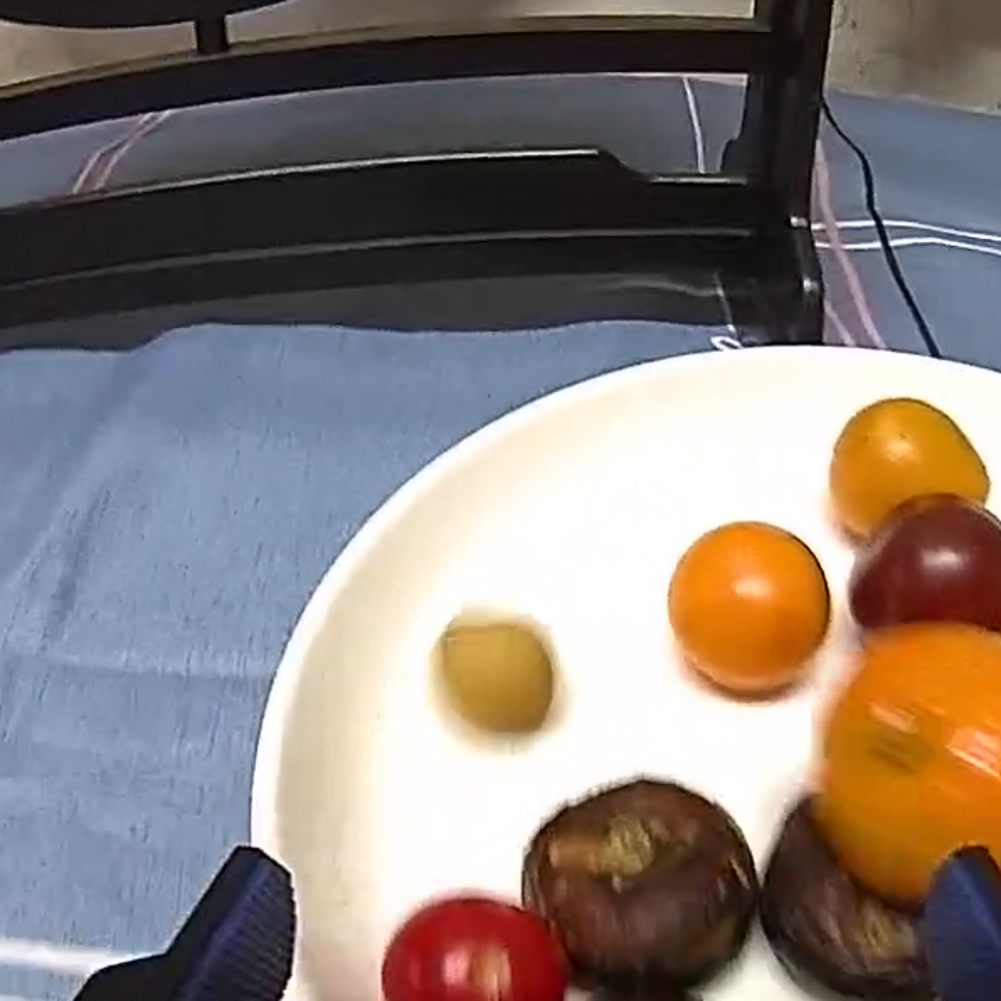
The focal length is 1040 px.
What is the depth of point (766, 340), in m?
0.318
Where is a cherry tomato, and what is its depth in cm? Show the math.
Pixel: (476, 969)
Endpoints: (383, 963), (564, 993)
Apparent size = sqrt((564 - 383)**2 + (993 - 963)**2) = 183 px
Actual size ~ 2.8 cm
Depth = focal length * actual size / apparent size = 1040 * 2.8 / 183 = 15.9 cm
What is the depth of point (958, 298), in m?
0.365
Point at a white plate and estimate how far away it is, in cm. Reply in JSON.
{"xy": [561, 515], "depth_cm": 24.6}
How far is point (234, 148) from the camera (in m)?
0.432
